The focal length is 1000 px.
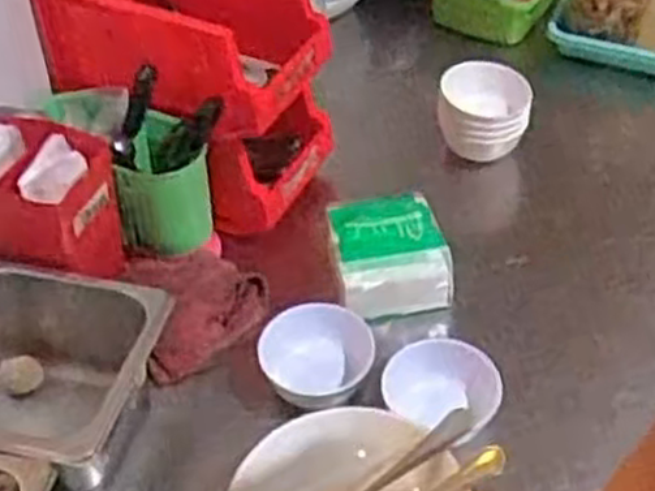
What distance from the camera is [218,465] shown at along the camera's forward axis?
84.0 cm

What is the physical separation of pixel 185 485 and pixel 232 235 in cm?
26.7

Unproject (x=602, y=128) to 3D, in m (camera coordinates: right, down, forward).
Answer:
(0.309, -0.131, 1.099)

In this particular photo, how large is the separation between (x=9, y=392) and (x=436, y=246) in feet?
1.239

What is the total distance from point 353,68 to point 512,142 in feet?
1.127

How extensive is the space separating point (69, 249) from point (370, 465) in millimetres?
299

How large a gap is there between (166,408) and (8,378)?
0.131 m

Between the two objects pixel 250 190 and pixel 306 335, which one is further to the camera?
pixel 250 190

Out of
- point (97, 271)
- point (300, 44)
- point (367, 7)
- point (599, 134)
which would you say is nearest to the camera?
point (97, 271)

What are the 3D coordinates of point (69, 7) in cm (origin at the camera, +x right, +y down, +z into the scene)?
(-21.8, -20.2, 85.4)

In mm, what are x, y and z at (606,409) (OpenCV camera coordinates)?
(230, 136, 818)

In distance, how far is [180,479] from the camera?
32.44 inches

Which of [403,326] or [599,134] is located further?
[599,134]

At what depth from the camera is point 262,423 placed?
2.849 feet

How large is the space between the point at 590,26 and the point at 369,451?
61.7 cm

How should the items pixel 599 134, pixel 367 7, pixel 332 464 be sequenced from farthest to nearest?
pixel 367 7 > pixel 599 134 > pixel 332 464

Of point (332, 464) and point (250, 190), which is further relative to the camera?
point (250, 190)

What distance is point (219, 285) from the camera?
88.7 cm

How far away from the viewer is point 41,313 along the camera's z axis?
0.835m

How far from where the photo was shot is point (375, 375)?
2.804 feet

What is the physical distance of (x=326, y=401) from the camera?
2.604 ft

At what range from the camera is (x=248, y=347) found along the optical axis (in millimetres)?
885

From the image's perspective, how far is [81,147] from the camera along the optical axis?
83.6 centimetres
